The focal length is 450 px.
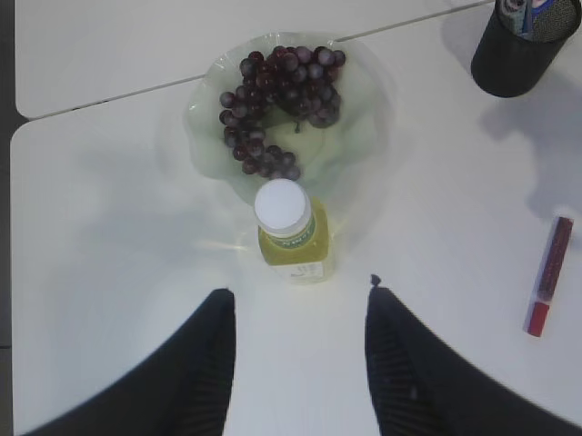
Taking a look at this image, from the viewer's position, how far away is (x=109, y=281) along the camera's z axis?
0.537m

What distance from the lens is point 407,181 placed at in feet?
1.725

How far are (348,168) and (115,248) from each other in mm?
300

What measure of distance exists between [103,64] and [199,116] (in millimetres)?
203

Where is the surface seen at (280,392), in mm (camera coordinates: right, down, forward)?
(-12, 200, 474)

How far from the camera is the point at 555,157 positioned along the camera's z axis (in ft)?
1.681

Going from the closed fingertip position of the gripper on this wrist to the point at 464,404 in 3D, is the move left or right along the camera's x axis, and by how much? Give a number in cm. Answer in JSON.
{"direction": "right", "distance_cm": 2.4}

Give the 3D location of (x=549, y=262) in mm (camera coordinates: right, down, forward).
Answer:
(271, 63, 475)

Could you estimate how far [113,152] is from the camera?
0.590 m

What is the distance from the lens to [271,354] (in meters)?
0.487

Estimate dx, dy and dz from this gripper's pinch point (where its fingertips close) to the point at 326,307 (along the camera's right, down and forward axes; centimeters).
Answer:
(3.5, 8.3, 37.3)

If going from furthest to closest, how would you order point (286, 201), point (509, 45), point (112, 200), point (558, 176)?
1. point (112, 200)
2. point (558, 176)
3. point (509, 45)
4. point (286, 201)

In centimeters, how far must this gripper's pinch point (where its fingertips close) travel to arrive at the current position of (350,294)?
38.6

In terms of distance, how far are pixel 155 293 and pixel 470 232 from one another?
365 mm

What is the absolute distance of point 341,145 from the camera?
54.1 centimetres

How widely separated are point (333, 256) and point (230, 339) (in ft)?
1.304

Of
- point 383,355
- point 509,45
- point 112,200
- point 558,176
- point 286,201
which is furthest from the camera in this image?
point 112,200

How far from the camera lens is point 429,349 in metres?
0.086

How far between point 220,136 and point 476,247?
0.322 meters

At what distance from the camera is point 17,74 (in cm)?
64.8

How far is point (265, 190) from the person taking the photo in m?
0.321

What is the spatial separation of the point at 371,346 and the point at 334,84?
46.6 centimetres

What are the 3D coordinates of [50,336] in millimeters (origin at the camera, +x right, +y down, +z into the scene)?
(-282, 156, 527)

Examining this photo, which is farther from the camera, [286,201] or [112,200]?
[112,200]

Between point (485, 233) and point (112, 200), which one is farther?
point (112, 200)

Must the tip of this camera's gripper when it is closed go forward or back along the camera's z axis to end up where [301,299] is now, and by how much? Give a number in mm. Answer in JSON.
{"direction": "forward", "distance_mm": 380}

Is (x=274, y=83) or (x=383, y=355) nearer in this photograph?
(x=383, y=355)
